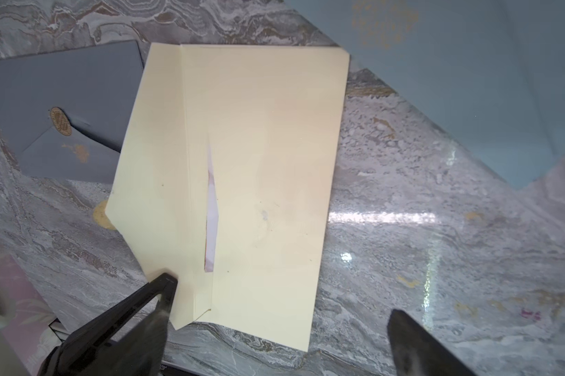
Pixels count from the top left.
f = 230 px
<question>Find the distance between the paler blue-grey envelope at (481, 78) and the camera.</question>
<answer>11.3 cm</answer>
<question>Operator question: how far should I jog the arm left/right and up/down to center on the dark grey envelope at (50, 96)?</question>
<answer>Left by 20.7 cm, up by 6.7 cm</answer>
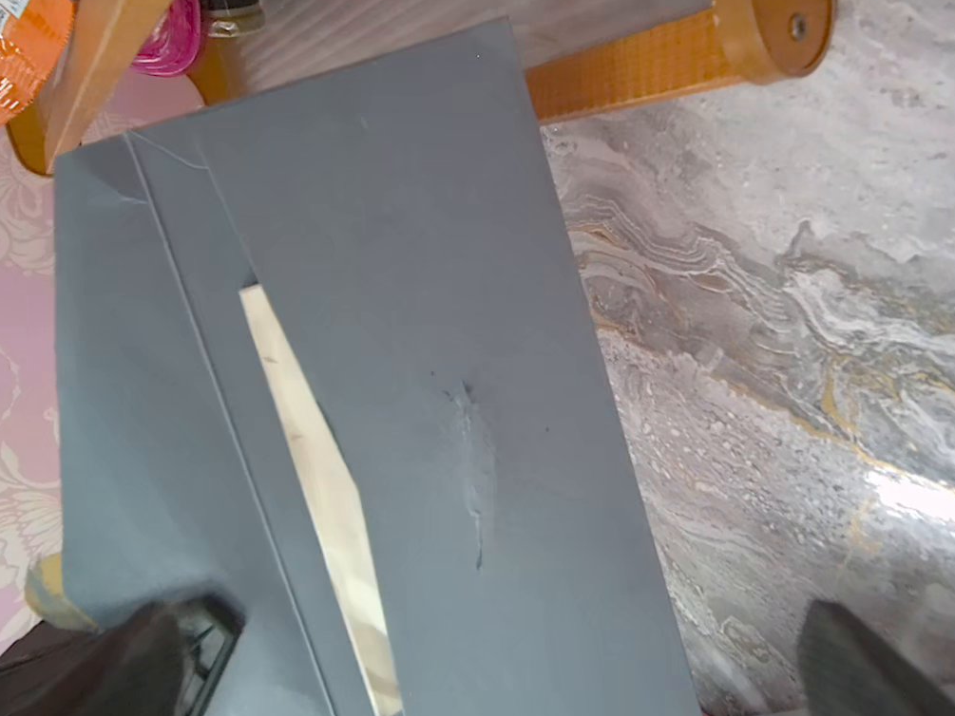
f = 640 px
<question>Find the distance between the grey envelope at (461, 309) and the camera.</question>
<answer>17.1 cm</answer>
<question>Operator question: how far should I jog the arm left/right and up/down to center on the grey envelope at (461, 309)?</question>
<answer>Left by 0.7 cm, up by 0.4 cm</answer>
